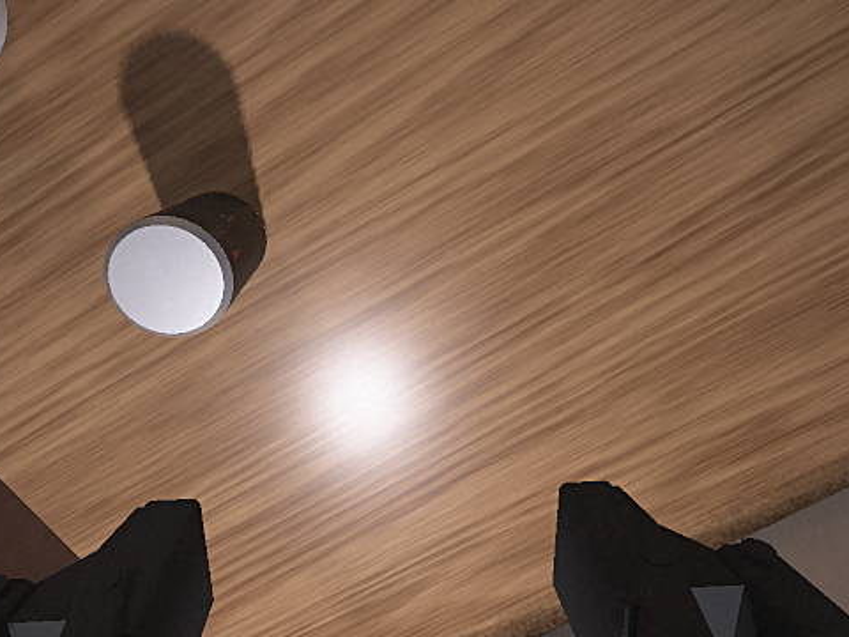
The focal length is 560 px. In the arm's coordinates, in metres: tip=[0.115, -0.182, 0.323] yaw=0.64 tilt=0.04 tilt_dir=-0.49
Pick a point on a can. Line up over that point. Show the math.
Can: pixel (184, 264)
Going straight down, the gripper lands at: (366, 231)
Error right in the image ~ -0.094 m
Error up in the image ~ 0.006 m (measured parallel to the ground, though from here the point appears below the landing spot)
Image right, in the arm's axes = (cos(yaw), sin(yaw)) = (cos(0.64), sin(0.64)) = (0.802, 0.597)
Image up, in the arm's axes = (-sin(yaw), cos(yaw)) = (-0.597, 0.802)
Move = error right * image right + error up * image up = -0.094 * (0.802, 0.597) + 0.006 * (-0.597, 0.802) = (-0.079, -0.051) m
New position = tip + move = (0.115, -0.182) + (-0.079, -0.051) = (0.036, -0.233) m
Distance to move = sqrt((-0.079)**2 + (-0.051)**2) = 0.094 m
Lined up already (within 0.02 m)? 0.094 >= 0.02, so no
